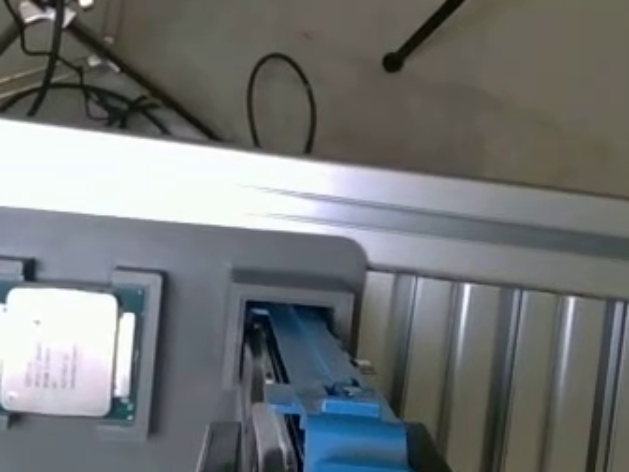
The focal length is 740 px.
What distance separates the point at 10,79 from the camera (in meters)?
0.884

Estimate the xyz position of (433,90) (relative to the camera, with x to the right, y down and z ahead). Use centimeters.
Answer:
(18.1, -22.3, 112.5)

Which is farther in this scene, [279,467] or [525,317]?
[525,317]

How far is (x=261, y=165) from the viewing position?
0.268m

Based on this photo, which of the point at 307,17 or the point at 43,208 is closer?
the point at 43,208

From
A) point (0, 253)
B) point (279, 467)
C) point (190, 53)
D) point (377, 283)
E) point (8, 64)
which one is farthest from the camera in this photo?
point (190, 53)

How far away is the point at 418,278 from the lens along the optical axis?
277 millimetres

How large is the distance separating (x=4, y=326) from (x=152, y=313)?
4.9 centimetres

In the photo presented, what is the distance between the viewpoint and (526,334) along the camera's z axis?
0.283m

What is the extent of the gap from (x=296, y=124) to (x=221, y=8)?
20.8 cm

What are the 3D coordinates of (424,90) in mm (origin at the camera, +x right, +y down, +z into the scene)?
(166, -223, 1123)

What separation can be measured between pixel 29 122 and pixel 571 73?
104.4cm

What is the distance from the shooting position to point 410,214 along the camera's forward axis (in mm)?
275

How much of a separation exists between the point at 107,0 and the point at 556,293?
94.2cm

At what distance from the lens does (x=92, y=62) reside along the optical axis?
965 mm

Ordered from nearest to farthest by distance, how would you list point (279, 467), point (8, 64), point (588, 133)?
1. point (279, 467)
2. point (8, 64)
3. point (588, 133)

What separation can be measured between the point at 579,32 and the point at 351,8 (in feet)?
1.181

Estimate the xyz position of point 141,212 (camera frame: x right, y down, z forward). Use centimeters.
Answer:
(-6.3, -0.9, 26.3)

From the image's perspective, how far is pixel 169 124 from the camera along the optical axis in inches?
40.39

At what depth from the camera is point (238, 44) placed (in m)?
1.084

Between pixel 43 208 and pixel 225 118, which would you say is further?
pixel 225 118

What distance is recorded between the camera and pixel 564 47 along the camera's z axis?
1146 millimetres

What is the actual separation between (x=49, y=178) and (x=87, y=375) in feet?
0.234
